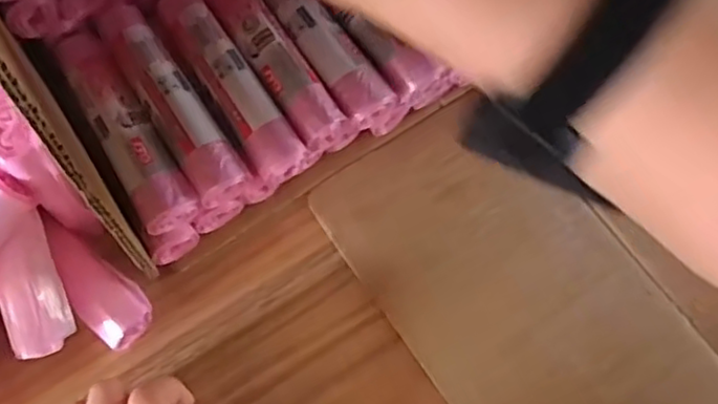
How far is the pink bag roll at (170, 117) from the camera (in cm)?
37.4
